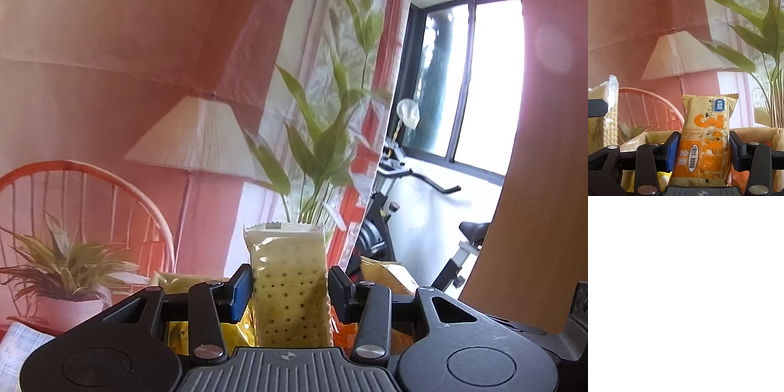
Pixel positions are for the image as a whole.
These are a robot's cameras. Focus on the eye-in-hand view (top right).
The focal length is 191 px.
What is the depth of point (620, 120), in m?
0.576
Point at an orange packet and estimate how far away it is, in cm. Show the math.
Pixel: (704, 140)
Edges: (680, 137), (728, 142)
Size in the image = √((728 - 680)² + (142 - 137)²) = 48 px
Real size ≈ 3.1 cm
Depth = focal length · real size / size in the image = 191 · 3.1 / 48 = 12.3 cm
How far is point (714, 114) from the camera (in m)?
0.133
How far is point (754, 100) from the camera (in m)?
0.549
